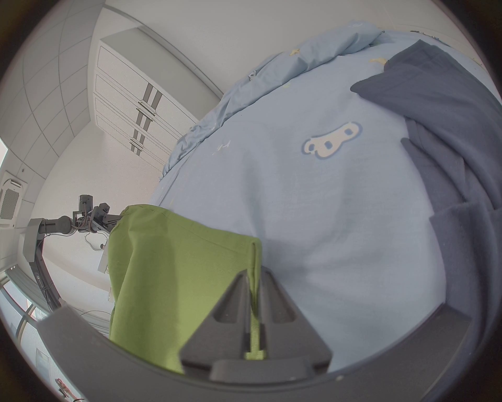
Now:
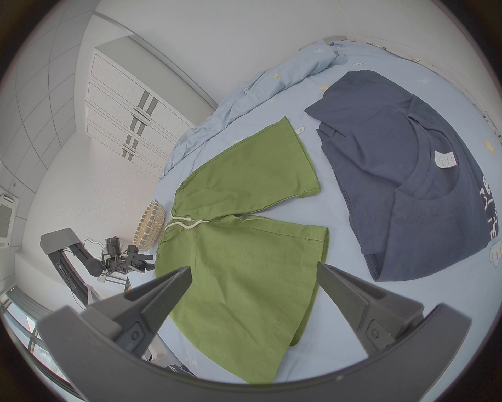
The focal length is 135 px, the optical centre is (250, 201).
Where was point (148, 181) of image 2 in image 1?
[156, 178]
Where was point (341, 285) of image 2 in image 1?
on the gripper
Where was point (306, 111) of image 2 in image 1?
[355, 90]
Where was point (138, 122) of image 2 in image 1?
[143, 116]
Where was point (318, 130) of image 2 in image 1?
[407, 144]
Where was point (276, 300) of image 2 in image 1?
out of view
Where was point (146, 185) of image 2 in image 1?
[153, 182]
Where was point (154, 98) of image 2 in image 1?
[158, 91]
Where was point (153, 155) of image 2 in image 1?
[160, 152]
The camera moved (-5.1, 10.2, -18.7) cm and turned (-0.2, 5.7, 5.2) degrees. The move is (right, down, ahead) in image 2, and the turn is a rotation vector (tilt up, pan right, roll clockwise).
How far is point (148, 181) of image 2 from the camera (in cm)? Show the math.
In image 1: (156, 178)
Lens distortion: too large to triangulate
Depth: about 214.3 cm
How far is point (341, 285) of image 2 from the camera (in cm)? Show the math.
In image 1: it moves with the camera, so can't triangulate
Depth: about 5.8 cm
